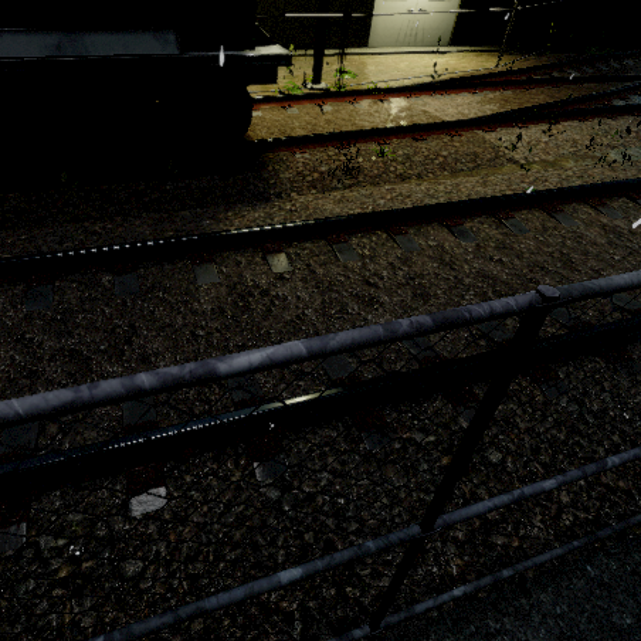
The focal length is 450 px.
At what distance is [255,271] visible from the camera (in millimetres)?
4265

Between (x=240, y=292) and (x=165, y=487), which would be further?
(x=240, y=292)

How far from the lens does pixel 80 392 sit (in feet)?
2.23

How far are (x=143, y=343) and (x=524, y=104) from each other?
31.1 feet

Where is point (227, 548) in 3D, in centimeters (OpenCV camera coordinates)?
(-50, 119, 250)

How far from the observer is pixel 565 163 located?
7582mm

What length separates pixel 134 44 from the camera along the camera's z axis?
4.48 meters

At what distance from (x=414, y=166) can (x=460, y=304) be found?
3.25 meters

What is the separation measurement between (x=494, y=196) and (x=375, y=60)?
9.44m

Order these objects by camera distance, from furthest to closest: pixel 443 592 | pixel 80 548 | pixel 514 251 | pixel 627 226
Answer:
pixel 627 226
pixel 514 251
pixel 443 592
pixel 80 548

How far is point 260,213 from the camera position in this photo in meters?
5.19

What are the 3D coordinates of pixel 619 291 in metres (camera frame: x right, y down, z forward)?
(0.65, -0.07, 1.09)

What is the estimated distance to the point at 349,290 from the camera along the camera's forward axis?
422 centimetres

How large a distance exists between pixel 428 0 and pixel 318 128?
9.53m

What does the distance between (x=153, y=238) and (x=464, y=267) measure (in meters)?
3.07

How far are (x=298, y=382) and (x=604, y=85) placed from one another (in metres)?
12.0

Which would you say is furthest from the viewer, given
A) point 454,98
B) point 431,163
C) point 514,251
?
point 454,98

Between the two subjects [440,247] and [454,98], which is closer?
[440,247]

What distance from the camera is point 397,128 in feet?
23.4

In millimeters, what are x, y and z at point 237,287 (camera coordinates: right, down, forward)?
(-766, -315, 4065)

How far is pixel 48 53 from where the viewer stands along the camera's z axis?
4.18 metres

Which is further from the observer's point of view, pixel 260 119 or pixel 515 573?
pixel 260 119

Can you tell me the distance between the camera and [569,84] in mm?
10961
